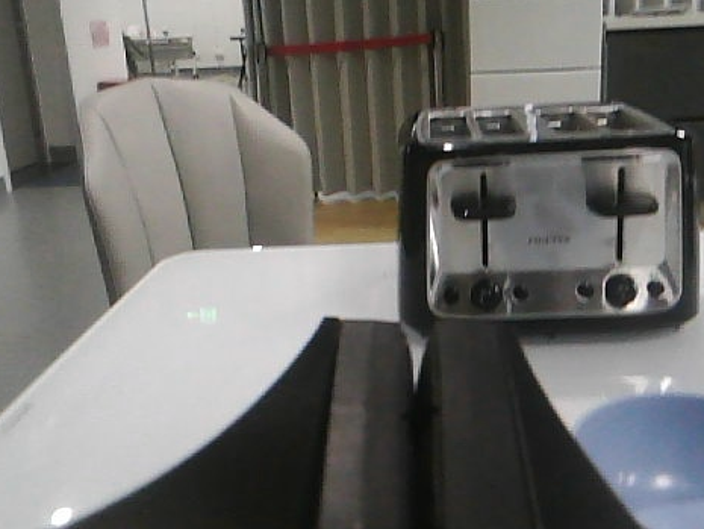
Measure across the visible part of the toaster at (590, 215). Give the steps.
True size ≈ 24.8 cm
Edge pixels: (400, 215), (695, 215)
Apparent size = 695 − 400 = 295 px
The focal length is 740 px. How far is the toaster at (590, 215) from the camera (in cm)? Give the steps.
Depth = focal length × true size / apparent size = 740 × 24.8 / 295 = 62.2 cm
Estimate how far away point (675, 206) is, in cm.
62.0
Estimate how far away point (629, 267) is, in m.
0.634
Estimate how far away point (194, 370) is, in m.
0.621
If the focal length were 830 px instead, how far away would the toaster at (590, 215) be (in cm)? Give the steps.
Depth = focal length × true size / apparent size = 830 × 24.8 / 295 = 69.8 cm
